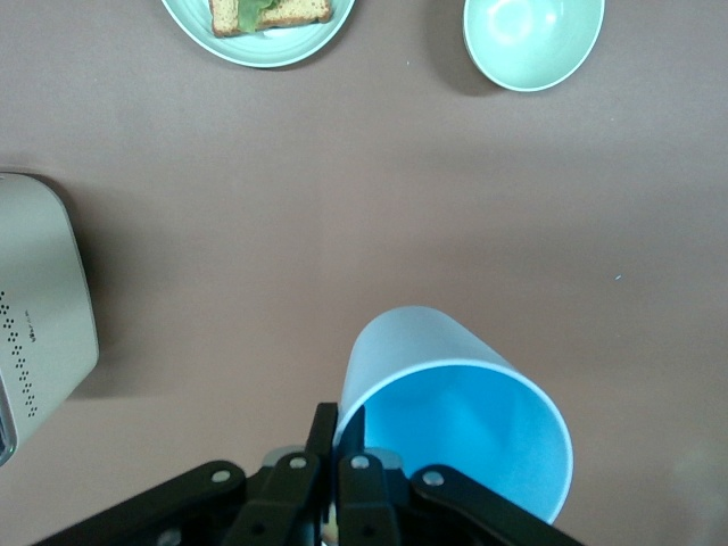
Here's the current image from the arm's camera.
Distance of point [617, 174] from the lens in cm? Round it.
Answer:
about 53 cm
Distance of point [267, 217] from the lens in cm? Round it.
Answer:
about 51 cm
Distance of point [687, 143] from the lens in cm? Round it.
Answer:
about 52 cm
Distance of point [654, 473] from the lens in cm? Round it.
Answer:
about 70 cm
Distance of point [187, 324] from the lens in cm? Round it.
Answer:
about 55 cm
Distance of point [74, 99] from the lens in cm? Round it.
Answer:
about 45 cm
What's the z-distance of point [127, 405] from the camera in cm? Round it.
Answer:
about 58 cm
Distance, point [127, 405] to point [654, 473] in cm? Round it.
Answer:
about 80 cm
